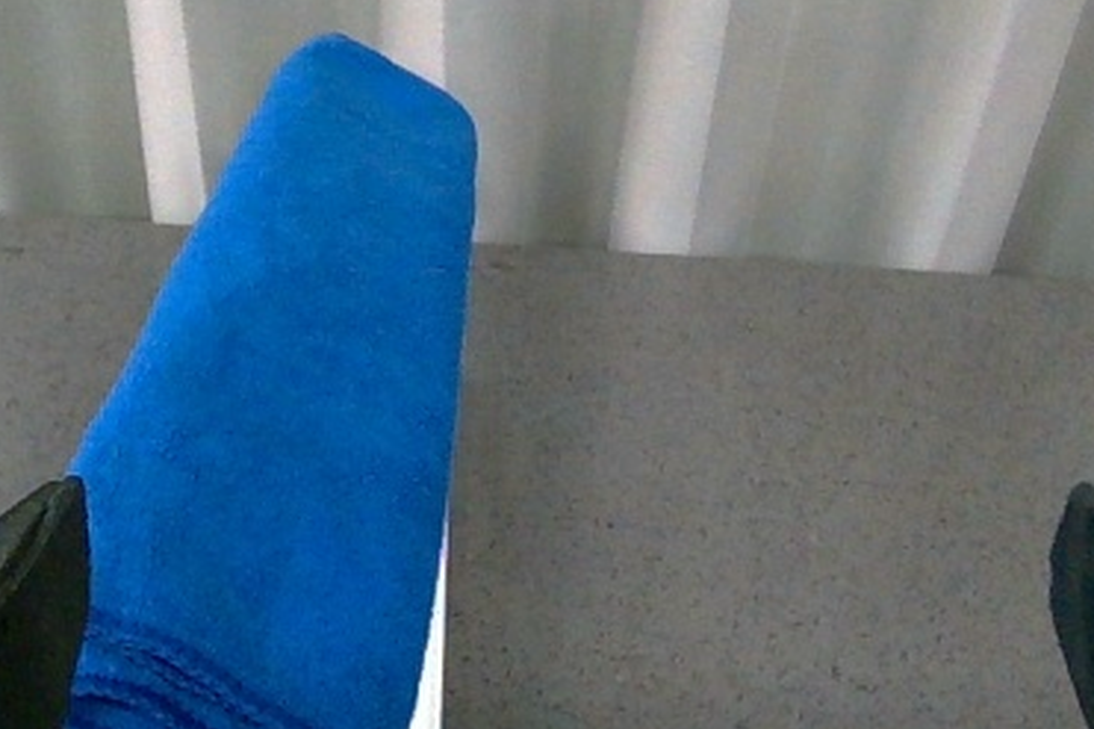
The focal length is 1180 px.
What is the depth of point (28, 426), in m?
0.53
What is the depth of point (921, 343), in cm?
62.3
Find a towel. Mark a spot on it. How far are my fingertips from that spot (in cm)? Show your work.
Where the fingertips would meet: at (556, 531), depth ≈ 10.2 cm
Towel: at (296, 429), depth ≈ 30.9 cm
Forward = object depth - fingertip depth = 30.9 - 10.2 = 20.7 cm
Right of the fingertips ≈ -5.0 cm
Down from the fingertips ≈ 1.7 cm
Distance = sqrt(forward^2 + right^2 + down^2) = sqrt(20.7^2 + (-5.0)^2 + 1.7^2) = 21.4 cm
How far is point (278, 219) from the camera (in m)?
0.37
